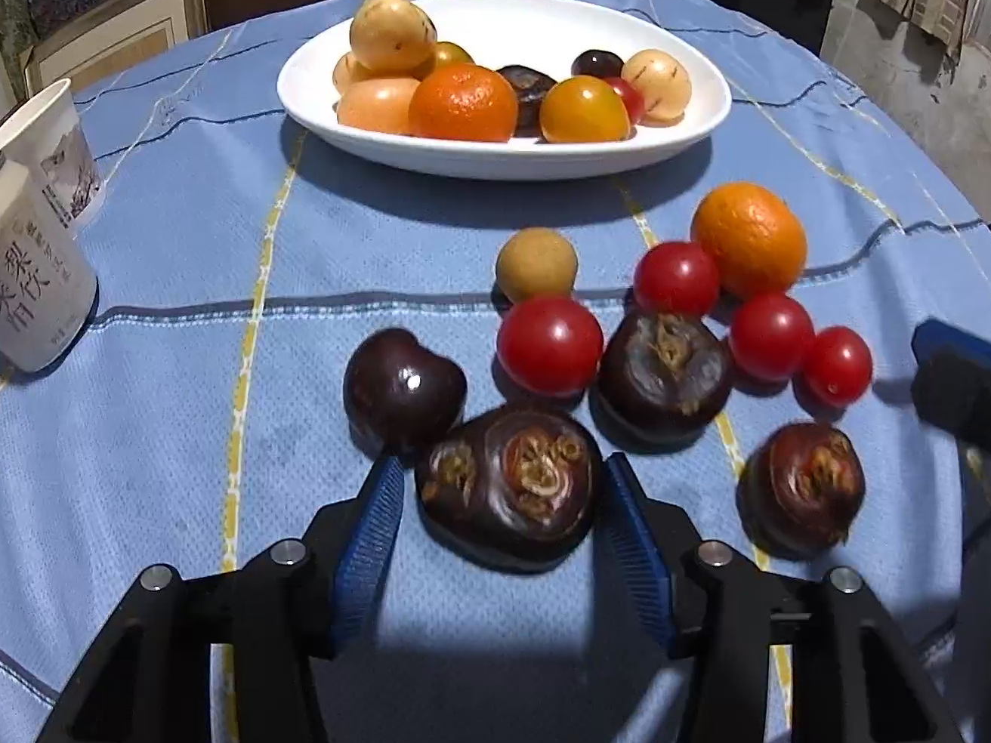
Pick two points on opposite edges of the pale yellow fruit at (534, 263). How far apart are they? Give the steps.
Real span ≈ 2.6 cm
Opposite edges: (495, 268), (576, 258)
Span in the image = √((576 − 495)² + (268 − 258)²) = 82 px
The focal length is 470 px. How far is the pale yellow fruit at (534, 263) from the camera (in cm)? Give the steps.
Depth = focal length × real span / span in the image = 470 × 2.6 / 82 = 14.9 cm
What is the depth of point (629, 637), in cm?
10.3
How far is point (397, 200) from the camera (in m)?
0.188
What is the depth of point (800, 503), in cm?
10.5
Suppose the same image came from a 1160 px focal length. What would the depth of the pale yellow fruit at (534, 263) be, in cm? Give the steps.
Depth = focal length × real span / span in the image = 1160 × 2.6 / 82 = 36.8 cm
